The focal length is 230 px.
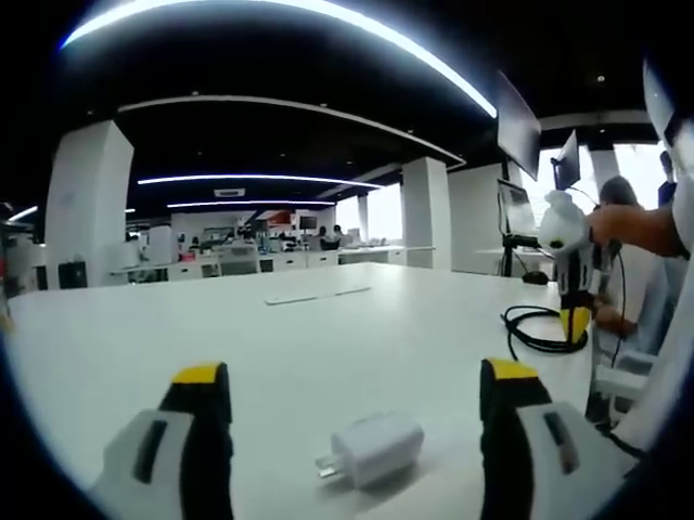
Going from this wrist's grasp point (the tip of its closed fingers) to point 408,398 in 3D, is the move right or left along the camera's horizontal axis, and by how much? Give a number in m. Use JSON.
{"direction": "right", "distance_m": 0.054}

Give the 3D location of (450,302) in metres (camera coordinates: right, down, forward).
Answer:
(0.220, 0.099, 0.472)

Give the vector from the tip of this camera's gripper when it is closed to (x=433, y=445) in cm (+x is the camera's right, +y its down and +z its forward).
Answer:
(6.0, 8.2, -1.1)

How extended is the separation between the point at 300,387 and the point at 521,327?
0.336m

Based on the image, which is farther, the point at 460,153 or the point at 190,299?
the point at 460,153

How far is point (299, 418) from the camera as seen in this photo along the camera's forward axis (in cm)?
15.3

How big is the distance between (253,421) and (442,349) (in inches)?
9.37

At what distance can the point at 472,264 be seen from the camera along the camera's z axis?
4710 mm

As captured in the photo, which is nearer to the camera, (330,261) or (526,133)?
(526,133)

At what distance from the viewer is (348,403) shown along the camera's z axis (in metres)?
0.176

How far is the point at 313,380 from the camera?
21.5cm

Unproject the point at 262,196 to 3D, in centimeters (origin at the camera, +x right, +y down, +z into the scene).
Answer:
(-248.0, -172.6, 586.5)

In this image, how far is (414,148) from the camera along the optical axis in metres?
4.148

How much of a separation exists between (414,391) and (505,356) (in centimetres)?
13.2

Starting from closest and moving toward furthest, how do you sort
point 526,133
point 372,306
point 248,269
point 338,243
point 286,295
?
point 372,306 → point 286,295 → point 526,133 → point 248,269 → point 338,243

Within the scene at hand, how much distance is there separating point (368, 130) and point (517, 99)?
10.543 ft

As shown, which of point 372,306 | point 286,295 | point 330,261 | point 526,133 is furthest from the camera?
point 330,261

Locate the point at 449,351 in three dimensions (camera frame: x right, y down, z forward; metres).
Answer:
(0.125, 0.119, 0.258)

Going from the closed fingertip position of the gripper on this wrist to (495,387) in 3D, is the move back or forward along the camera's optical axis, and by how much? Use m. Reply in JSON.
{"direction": "back", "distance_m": 0.054}

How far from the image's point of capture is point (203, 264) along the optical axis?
2080mm

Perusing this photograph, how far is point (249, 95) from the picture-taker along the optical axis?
2.011 meters

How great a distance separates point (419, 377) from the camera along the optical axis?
210 mm

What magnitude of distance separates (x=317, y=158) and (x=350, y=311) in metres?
4.606

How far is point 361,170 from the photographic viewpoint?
522.4 cm

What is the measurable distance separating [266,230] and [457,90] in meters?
5.457

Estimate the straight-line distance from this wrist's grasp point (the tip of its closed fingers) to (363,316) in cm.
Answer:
30.5

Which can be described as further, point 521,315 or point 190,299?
point 190,299
